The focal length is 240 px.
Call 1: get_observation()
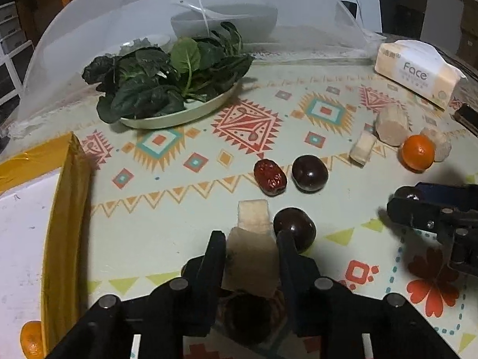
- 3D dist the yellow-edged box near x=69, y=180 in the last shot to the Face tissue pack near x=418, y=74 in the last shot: 443 mm.
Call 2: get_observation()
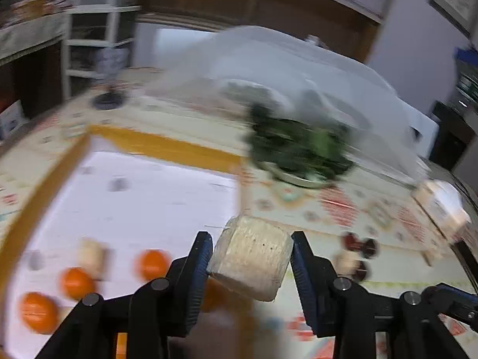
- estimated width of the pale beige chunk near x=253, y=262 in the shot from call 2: 35 mm.
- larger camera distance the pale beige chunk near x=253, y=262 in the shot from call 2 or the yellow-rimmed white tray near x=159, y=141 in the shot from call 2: The yellow-rimmed white tray.
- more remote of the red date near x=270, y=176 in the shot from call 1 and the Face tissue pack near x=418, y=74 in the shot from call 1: The Face tissue pack.
